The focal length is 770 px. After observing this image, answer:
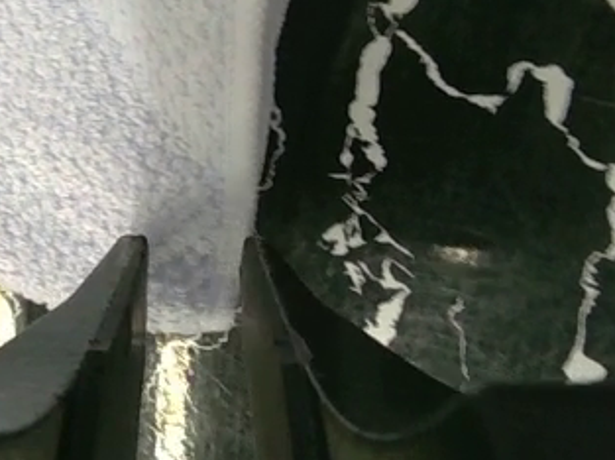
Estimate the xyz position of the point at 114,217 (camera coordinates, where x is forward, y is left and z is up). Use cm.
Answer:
(15.1, 3.9, 0.2)

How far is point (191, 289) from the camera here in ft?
0.509

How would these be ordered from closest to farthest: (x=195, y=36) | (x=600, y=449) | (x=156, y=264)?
(x=600, y=449) < (x=195, y=36) < (x=156, y=264)

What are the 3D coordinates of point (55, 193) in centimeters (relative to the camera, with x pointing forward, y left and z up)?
(15.1, 5.1, 0.7)

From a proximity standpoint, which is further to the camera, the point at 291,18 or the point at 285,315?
the point at 291,18

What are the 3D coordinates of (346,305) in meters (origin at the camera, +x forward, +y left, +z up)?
(0.169, -0.008, -0.016)

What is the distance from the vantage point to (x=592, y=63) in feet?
0.444

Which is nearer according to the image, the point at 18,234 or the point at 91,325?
the point at 91,325

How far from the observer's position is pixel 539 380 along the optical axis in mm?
167

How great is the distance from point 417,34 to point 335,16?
15 mm

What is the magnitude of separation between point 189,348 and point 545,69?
0.101 metres

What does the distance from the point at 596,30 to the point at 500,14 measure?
0.051 ft

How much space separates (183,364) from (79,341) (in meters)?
0.097

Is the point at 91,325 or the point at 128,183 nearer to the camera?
the point at 91,325

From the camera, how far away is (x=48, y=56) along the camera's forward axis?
0.458ft

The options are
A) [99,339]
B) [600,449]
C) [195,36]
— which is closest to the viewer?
[600,449]

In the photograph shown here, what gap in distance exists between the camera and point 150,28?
132mm

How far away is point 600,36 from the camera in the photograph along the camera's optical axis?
13.3 centimetres

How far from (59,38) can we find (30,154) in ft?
0.084

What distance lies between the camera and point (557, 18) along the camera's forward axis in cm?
13.3

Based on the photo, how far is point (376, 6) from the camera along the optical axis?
0.138 meters

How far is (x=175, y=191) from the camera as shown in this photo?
14.7 centimetres

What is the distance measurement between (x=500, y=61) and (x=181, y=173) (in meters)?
0.061
